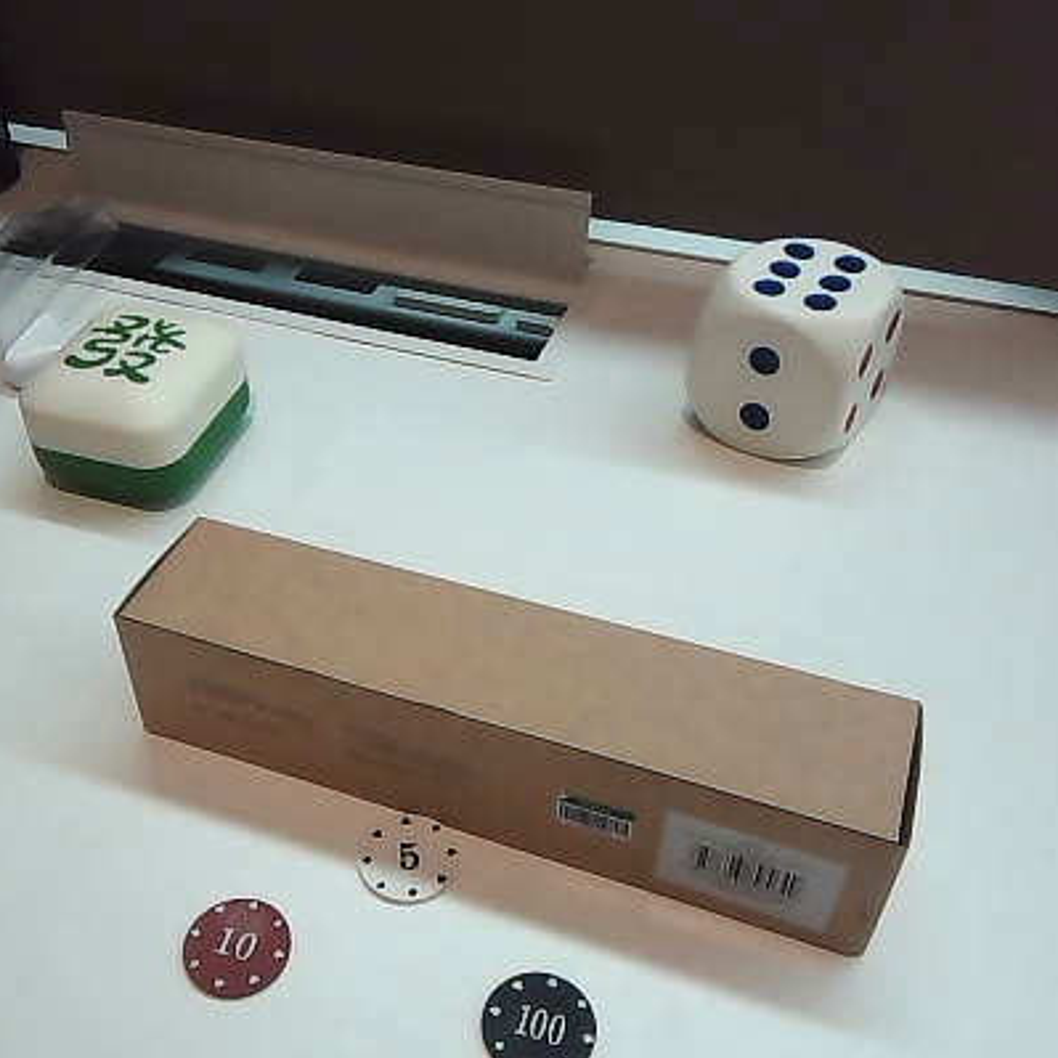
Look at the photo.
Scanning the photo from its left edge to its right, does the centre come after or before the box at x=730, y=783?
Before
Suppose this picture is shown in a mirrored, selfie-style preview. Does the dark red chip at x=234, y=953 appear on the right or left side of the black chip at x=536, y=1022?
Right
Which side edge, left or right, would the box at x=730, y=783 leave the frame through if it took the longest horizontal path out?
Left
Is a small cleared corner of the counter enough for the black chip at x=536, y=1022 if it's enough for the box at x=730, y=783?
Yes
